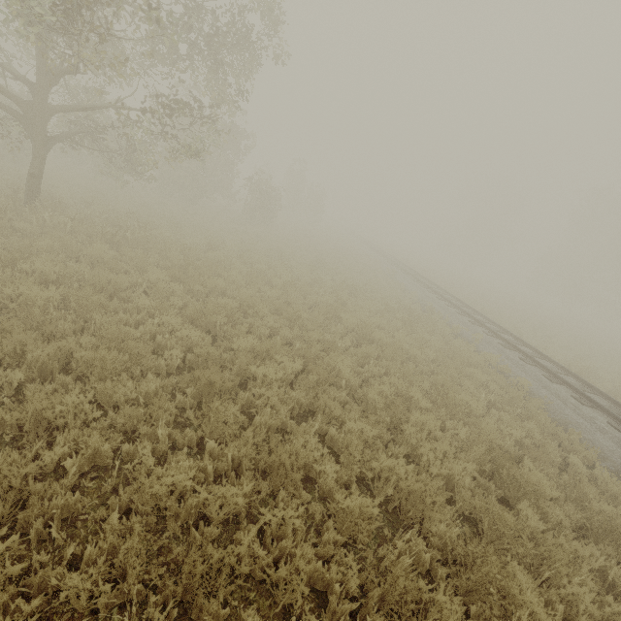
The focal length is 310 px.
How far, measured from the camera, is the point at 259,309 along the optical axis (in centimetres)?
857

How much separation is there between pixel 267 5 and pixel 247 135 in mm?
13374

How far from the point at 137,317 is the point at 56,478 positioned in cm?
362

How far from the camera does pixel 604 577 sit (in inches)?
180

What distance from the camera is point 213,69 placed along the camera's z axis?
11367 mm

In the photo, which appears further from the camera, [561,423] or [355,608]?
[561,423]

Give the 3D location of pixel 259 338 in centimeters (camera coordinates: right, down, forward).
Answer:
(-130, 70, 790)

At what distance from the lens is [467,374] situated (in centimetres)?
1014

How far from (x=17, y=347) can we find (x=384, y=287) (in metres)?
16.4

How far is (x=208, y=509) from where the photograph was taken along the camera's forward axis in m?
3.57

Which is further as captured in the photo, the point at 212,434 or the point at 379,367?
the point at 379,367

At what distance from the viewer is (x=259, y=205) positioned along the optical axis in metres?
23.2

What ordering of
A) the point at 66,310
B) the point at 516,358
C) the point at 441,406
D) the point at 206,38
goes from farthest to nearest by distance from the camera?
1. the point at 516,358
2. the point at 206,38
3. the point at 441,406
4. the point at 66,310

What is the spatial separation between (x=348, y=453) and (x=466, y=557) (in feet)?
6.13

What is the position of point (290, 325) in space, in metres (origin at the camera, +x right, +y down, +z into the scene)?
(-0.57, 0.43, 8.85)

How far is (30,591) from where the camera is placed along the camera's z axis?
8.04 ft

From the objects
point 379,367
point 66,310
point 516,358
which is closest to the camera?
point 66,310

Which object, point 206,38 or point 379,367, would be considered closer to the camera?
point 379,367

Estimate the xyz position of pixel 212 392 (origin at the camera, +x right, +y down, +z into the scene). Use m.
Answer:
(-1.59, 1.34, 5.06)
